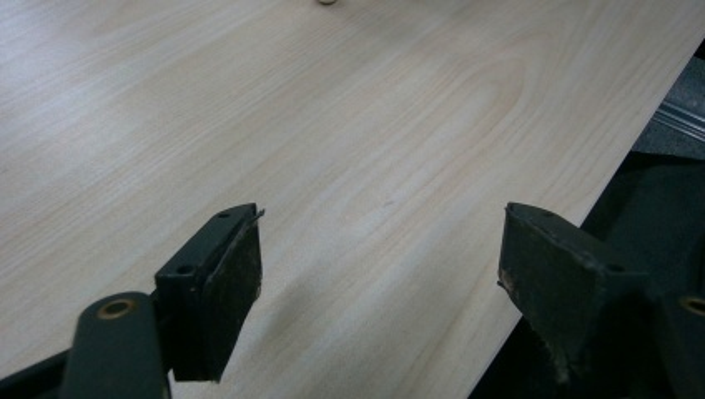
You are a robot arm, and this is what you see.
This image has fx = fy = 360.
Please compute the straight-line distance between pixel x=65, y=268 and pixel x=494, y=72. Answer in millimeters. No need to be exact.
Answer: Looks like 199mm.
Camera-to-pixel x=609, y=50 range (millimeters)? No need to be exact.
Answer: It's 188mm away.
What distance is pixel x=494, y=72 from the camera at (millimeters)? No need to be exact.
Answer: Approximately 178mm.
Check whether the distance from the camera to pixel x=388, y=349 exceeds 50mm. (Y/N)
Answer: Y
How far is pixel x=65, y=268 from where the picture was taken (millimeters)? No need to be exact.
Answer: I'd say 125mm.
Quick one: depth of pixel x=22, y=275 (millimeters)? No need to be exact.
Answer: I'd say 124mm.
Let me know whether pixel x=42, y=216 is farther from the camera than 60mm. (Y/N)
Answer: Y
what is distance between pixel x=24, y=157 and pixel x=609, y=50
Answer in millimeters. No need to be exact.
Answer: ~282mm
